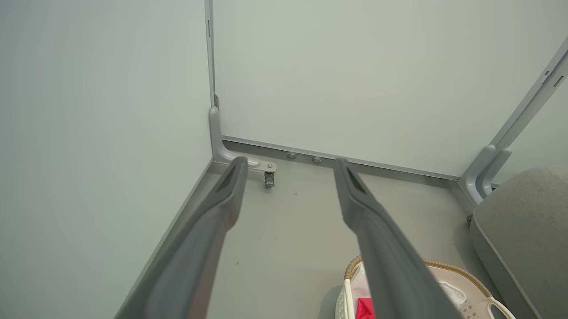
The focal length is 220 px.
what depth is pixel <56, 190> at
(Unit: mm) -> 203
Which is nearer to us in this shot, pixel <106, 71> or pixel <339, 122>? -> pixel <106, 71>
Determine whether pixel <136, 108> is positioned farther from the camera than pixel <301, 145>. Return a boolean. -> False
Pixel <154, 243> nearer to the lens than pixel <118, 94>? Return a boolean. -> False
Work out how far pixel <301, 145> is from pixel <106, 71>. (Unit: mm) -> 565
